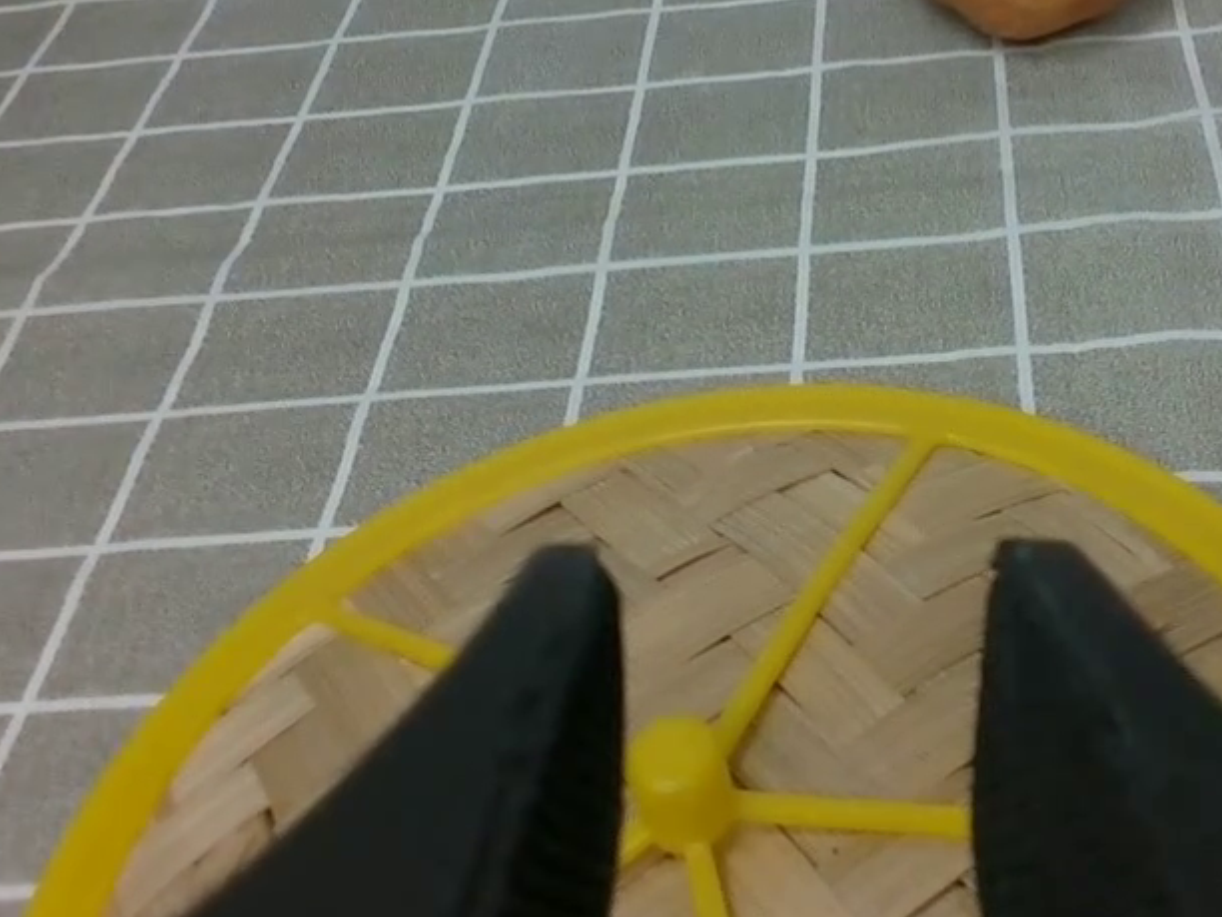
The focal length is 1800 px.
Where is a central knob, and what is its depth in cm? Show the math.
Pixel: (677, 760)
Edges: (663, 720), (698, 843)
Span in pixels = sqrt((698 - 663)^2 + (843 - 720)^2) = 128 px
Actual span ≈ 1.7 cm
Distance from the camera = focal length * actual span / span in pixels = 1800 * 1.7 / 128 = 23.9 cm
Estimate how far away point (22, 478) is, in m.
0.382
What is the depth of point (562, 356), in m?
0.386
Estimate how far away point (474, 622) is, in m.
0.309
